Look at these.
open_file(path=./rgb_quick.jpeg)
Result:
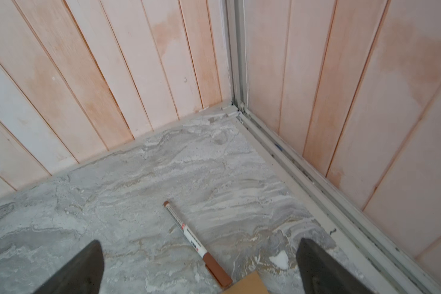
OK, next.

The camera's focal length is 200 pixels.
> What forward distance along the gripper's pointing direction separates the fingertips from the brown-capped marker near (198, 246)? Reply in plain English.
I'd say 12.0 centimeters.
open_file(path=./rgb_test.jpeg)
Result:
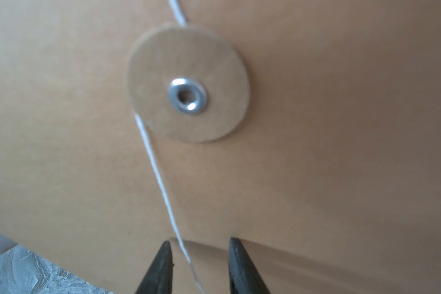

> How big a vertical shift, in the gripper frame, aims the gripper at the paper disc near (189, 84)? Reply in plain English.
Estimate: 7.6 centimeters up.
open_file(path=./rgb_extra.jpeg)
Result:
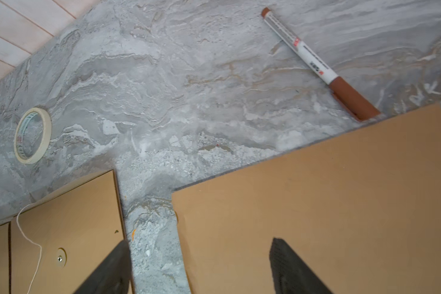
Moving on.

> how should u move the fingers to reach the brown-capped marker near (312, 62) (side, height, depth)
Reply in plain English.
Go 10.1 centimeters right, 6.2 centimeters up and 13.6 centimeters forward.
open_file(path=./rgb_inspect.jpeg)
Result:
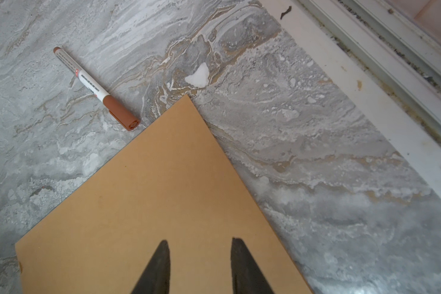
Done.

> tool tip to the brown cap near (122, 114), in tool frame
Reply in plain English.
It needs 7.4 centimeters left, 2.4 centimeters up and 10.9 centimeters forward.
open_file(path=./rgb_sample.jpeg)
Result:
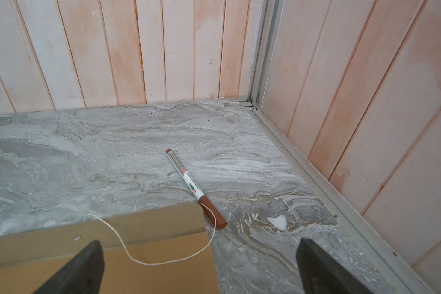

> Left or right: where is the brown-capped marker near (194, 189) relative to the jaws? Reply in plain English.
Looks like left.
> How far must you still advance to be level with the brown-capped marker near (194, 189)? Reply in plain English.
The brown-capped marker near (194, 189): 13.5 centimeters.
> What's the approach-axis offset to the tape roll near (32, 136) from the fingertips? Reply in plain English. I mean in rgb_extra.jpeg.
Estimated 26.5 centimeters.
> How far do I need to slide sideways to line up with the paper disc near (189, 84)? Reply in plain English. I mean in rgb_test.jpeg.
Probably 0.4 centimeters left.
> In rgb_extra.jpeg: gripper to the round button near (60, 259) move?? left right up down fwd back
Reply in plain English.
It's 20.2 centimeters left, 18.2 centimeters down and 11.8 centimeters forward.
